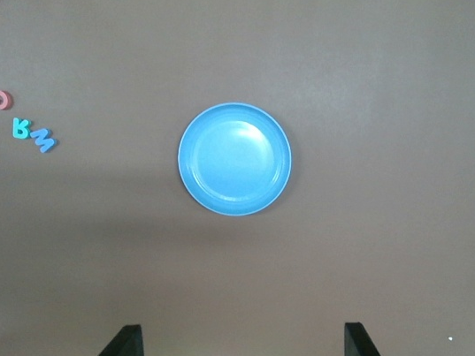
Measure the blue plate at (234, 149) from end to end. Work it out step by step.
Real size ≈ 19.5 cm
Opposite edges: (234, 103), (234, 215)
Size in pixels = 215 - 103 = 112 px
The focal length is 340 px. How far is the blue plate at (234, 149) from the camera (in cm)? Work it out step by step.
Distance = focal length · real size / size in pixels = 340 · 19.5 / 112 = 59.2 cm
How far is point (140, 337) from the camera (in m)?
0.146
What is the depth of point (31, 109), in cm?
59.2
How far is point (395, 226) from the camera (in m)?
0.655
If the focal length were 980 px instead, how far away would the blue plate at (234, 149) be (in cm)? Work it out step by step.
Distance = focal length · real size / size in pixels = 980 · 19.5 / 112 = 170.6 cm
